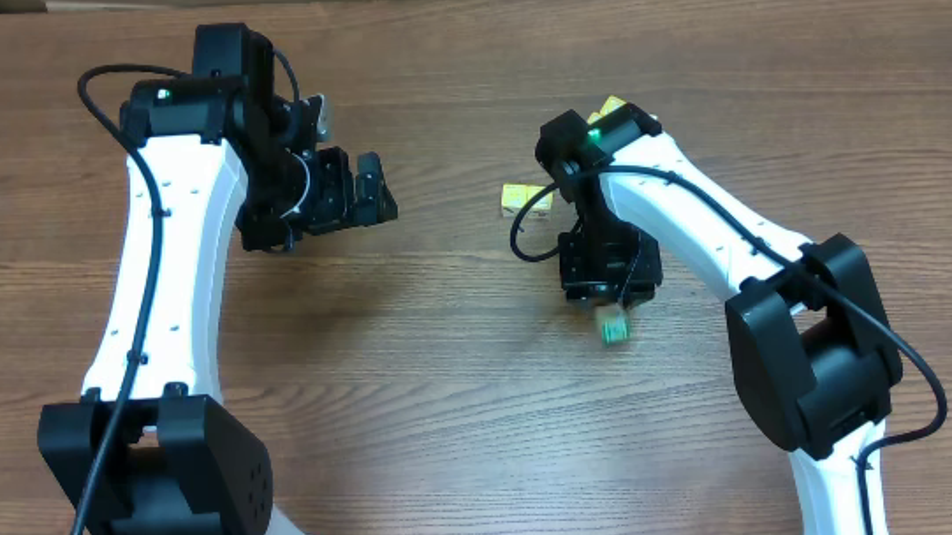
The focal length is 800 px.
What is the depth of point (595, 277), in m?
0.80
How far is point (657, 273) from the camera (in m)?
0.80
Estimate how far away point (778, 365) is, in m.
0.50
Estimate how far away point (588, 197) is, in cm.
68.1
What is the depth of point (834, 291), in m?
0.54
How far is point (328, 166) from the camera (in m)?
0.70
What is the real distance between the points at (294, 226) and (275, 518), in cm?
24.4
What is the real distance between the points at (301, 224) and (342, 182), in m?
0.05
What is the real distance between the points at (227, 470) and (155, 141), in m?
0.22
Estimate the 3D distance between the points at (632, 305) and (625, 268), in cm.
6.9
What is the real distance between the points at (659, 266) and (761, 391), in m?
0.28
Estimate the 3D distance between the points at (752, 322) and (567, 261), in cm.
33.4
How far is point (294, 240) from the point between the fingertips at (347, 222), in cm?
5.4
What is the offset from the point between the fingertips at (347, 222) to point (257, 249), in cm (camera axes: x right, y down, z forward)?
-7.1, 2.8, -6.0
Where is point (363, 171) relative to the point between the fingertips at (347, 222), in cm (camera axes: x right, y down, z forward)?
3.0, -4.0, -8.4
